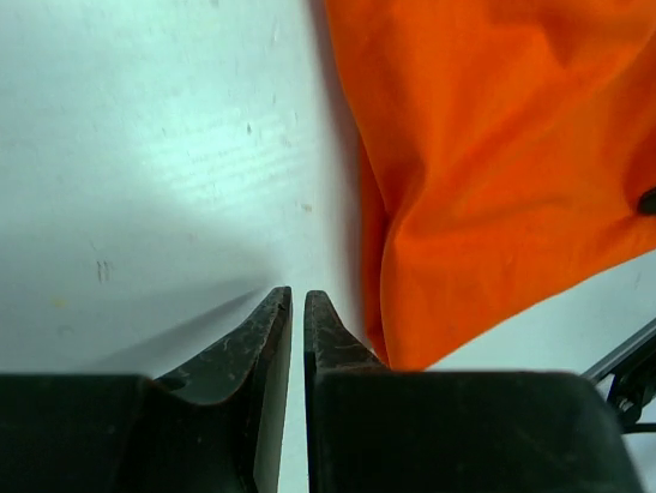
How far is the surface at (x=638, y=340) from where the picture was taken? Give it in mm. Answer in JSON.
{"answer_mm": 402}
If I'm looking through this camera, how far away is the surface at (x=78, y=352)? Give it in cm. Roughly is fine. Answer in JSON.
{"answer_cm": 13}
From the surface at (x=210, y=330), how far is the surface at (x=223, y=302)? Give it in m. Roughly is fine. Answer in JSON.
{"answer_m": 0.01}
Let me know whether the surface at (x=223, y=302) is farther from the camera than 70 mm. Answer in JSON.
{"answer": true}
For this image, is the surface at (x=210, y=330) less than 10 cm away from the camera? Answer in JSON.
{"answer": false}
